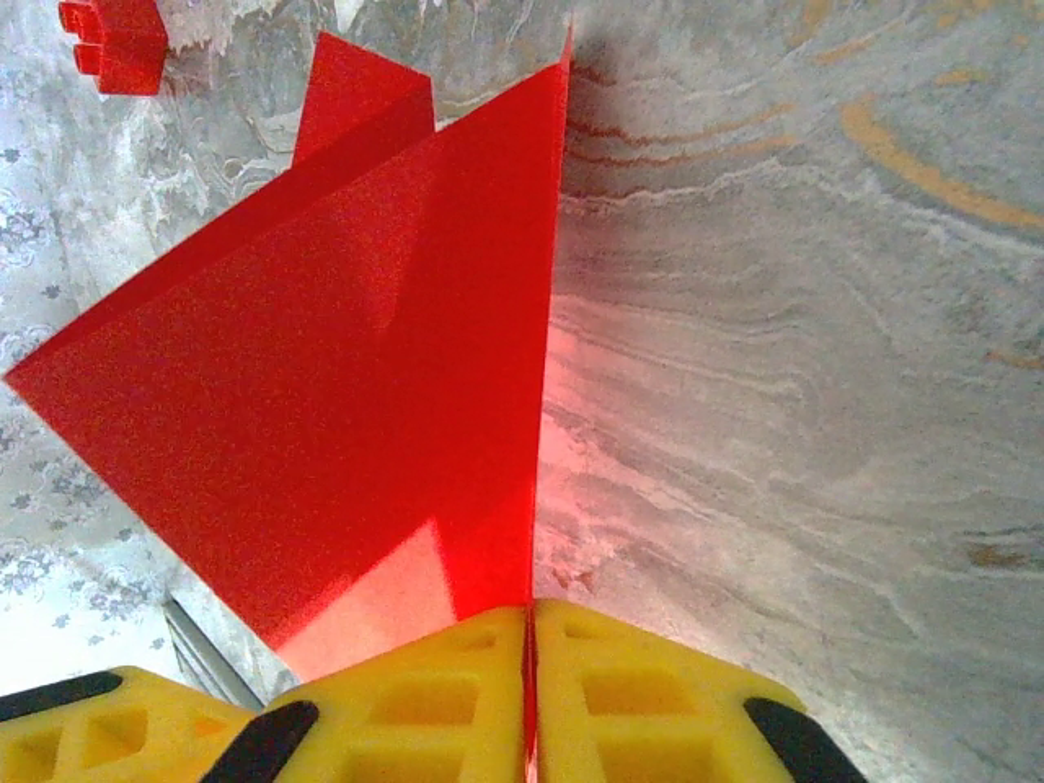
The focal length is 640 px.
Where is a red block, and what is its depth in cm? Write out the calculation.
Position in the image: (121, 49)
Endpoints: (75, 47), (167, 47)
Size in pixels = 167 − 75 = 92 px
Real size ≈ 3.0 cm
Depth = focal length × real size ÷ size in pixels = 640 × 3.0 ÷ 92 = 20.9 cm
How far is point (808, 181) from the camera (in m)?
0.073
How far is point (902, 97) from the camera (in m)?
0.064
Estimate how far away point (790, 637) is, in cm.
9.0
